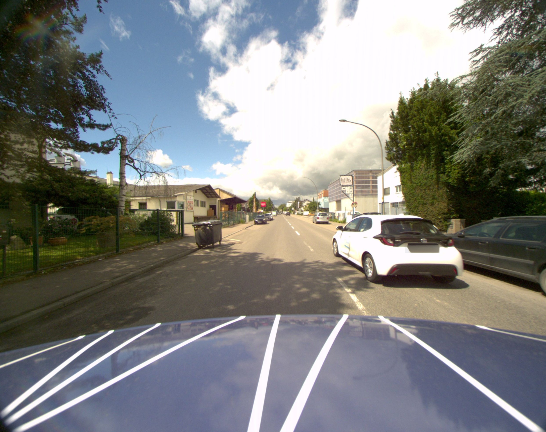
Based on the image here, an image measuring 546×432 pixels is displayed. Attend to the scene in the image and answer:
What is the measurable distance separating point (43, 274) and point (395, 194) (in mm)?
40866

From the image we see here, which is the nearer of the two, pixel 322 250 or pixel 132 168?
pixel 322 250

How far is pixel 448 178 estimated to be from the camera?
9.31m

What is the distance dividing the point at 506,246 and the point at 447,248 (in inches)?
96.1

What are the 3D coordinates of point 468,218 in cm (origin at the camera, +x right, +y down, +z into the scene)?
(1008, 13, 1000)

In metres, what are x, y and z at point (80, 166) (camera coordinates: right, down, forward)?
(-27.73, -7.04, 29.67)

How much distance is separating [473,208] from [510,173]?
287 cm

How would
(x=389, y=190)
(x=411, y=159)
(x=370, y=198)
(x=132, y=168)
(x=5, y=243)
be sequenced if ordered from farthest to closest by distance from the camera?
(x=370, y=198), (x=389, y=190), (x=411, y=159), (x=132, y=168), (x=5, y=243)

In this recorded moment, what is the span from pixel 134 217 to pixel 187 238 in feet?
11.1

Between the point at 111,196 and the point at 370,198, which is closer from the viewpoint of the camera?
the point at 111,196

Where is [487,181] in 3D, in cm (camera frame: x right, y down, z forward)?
(945, -152, 851)

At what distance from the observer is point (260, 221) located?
94.6 feet

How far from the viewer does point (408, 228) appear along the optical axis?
139 inches

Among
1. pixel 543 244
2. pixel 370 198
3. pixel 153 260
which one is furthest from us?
pixel 370 198

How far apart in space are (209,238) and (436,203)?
11807 mm

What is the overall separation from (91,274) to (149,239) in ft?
18.1

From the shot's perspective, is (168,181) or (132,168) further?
(168,181)

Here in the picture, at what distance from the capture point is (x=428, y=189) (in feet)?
34.9

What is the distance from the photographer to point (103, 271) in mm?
5976

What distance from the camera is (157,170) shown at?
11.3m

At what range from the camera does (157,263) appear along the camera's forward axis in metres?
6.91

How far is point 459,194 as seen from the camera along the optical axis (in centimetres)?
958

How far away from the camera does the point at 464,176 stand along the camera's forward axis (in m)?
8.66
